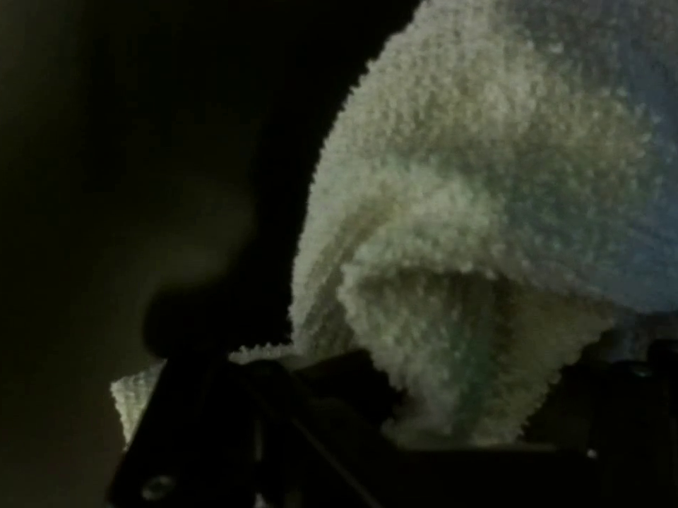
<question>Work out how far point <199, 191> is from the camera's viewpoint.
(A) 7.9 centimetres
(B) 14.3 centimetres
(C) 25.8 centimetres</question>
<answer>(B)</answer>
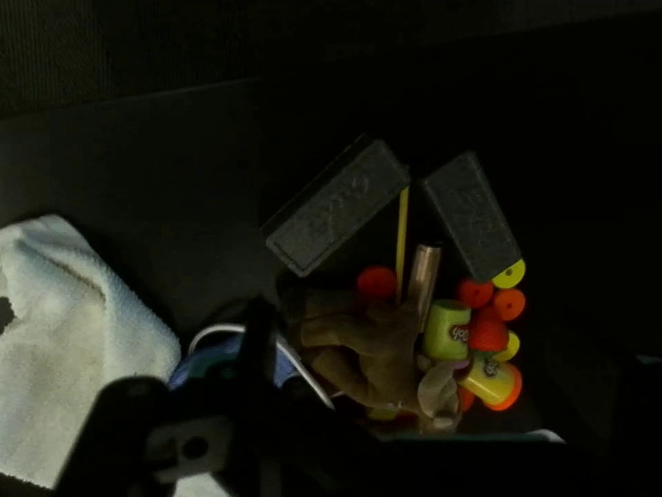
<question>Work out how far point <213, 245> is from the camera's viewpoint.
(A) 41.0 centimetres
(B) 88.8 centimetres</question>
<answer>(A)</answer>
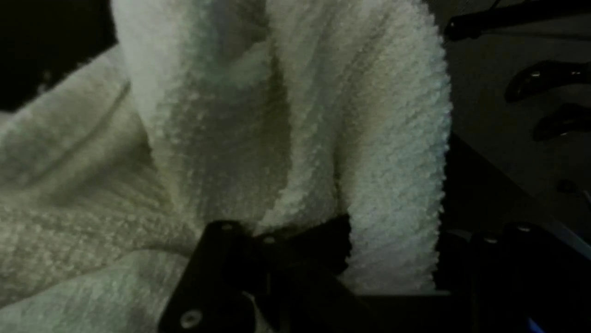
<question>Work out how far point <523, 69> is from the camera's viewpoint.
(A) 130.9 centimetres
(B) 529.8 centimetres
(C) 1066.1 centimetres
(D) 263.3 centimetres</question>
<answer>(A)</answer>
